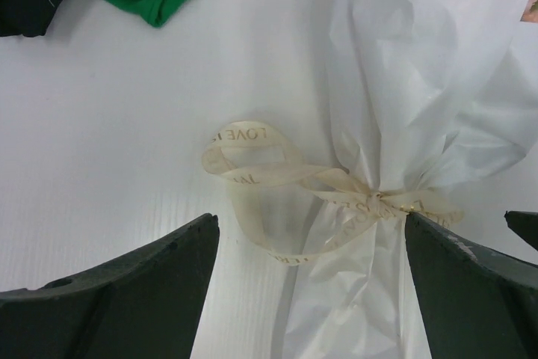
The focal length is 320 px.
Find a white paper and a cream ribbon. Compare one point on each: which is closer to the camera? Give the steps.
White paper: at (455, 78), depth ≈ 19.0 cm
Cream ribbon: at (246, 134), depth ≈ 27.5 cm
Compare the depths: 19.0 < 27.5
Closer to the camera: white paper
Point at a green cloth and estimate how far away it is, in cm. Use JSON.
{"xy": [154, 18], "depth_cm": 26.5}
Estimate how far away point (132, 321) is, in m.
0.079
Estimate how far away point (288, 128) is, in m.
0.284
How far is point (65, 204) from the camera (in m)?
0.248
